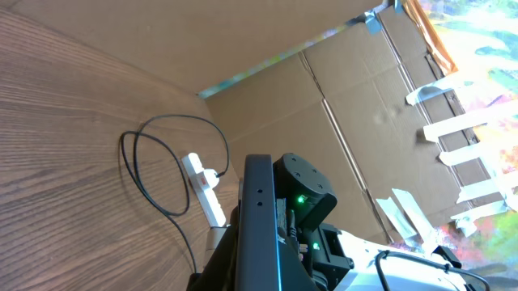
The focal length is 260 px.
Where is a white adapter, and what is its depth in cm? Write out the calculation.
Position in the image: (204, 178)
Edges: (196, 193), (216, 185)
Size in pixels = √((216 − 196)² + (193 − 185)²) = 22 px
True size ≈ 5.8 cm
Distance from the camera = focal length × true size / size in pixels = 260 × 5.8 / 22 = 68.5 cm
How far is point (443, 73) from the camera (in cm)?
93.2
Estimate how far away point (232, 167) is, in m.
1.068
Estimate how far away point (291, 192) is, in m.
0.239
